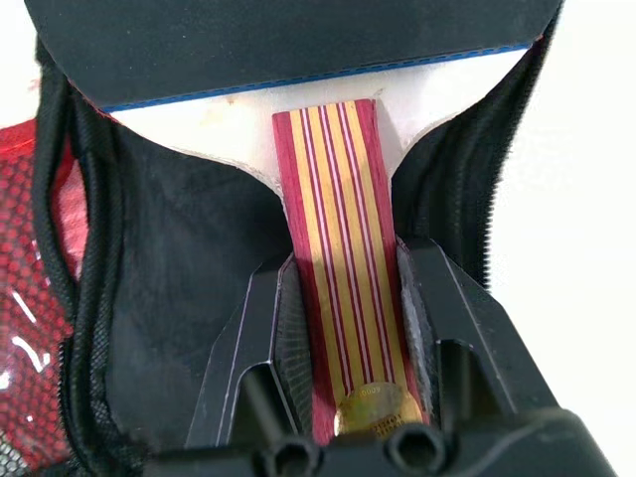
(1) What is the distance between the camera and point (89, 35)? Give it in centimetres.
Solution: 9.3cm.
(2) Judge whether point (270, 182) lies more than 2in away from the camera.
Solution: Yes.
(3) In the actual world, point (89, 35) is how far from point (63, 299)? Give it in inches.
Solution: 2.9in.
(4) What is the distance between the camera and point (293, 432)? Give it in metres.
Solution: 0.062m.
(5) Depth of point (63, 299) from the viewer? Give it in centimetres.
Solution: 11.7cm.
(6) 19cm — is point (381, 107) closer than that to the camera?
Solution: Yes.
